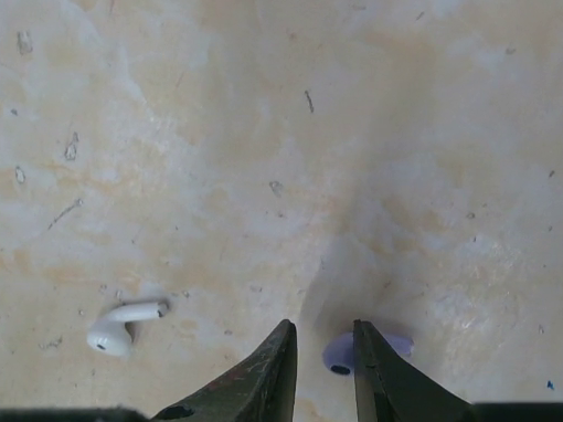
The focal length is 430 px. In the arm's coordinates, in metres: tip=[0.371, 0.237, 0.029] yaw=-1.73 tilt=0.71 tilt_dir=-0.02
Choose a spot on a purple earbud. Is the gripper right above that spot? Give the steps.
Purple earbud: pixel (337, 354)
Where the gripper would land: (332, 317)
Error right in the image: about 0.002 m
Error up in the image: about -0.013 m
Image right, in the arm's axes = (cos(yaw), sin(yaw)) = (cos(-1.73), sin(-1.73)) = (-0.159, -0.987)
Image up, in the arm's axes = (-sin(yaw), cos(yaw)) = (0.987, -0.159)
Move = error right * image right + error up * image up = 0.002 * (-0.159, -0.987) + (-0.013) * (0.987, -0.159) = (-0.013, 0.000) m
New position = tip + move = (0.371, 0.237) + (-0.013, 0.000) = (0.358, 0.237) m
Distance to move = sqrt((-0.013)^2 + 0.000^2) = 0.013 m
Lined up (within 0.02 m)? 0.013 < 0.02, so yes
